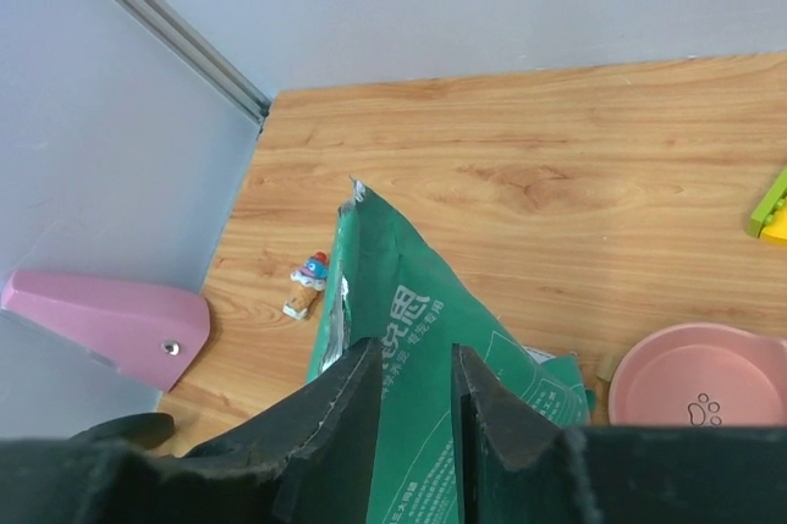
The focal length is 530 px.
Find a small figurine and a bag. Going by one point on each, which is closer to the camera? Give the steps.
Small figurine: at (308, 277), depth ≈ 58.9 cm
Bag: at (398, 299), depth ≈ 16.4 cm
Depths: 16.4 < 58.9
Closer: bag
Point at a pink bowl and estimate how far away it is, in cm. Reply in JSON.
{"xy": [708, 373], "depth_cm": 40.0}
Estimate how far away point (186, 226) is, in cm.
73.5
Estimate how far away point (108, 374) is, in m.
0.659
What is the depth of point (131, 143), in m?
0.656
